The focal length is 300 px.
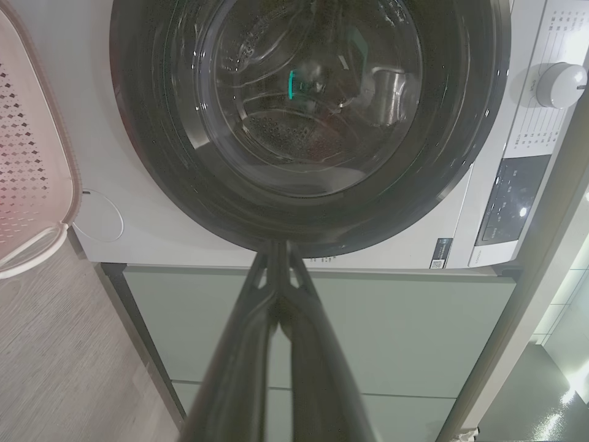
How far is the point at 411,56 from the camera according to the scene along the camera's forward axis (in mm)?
401

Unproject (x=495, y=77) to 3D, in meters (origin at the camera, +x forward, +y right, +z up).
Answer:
(0.360, 0.239, 0.171)

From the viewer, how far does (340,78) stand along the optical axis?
1.433 ft

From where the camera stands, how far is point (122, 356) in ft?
2.514

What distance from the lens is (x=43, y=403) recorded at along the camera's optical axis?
52.2 centimetres

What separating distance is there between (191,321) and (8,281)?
35.7 centimetres

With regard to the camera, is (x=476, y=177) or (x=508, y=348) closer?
(x=476, y=177)

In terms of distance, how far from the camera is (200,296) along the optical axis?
0.655m

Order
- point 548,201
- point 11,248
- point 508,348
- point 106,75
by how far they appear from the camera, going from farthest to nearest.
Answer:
point 508,348, point 548,201, point 106,75, point 11,248

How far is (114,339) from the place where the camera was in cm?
73.9

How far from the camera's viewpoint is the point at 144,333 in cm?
76.2

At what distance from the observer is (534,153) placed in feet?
1.494

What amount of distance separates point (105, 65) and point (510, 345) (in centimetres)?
91.1

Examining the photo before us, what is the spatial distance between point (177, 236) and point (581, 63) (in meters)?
0.674

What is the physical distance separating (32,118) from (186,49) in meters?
0.238

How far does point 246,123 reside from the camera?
1.572 ft

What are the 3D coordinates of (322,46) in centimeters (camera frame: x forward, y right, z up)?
(42.3, 3.9, 24.1)

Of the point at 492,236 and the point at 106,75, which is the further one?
the point at 492,236

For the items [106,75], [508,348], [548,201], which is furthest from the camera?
[508,348]

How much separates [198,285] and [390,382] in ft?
1.815

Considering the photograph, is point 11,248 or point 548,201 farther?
point 548,201

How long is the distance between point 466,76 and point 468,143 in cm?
8.2

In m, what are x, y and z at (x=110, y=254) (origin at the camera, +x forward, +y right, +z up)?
(0.604, -0.381, -0.069)
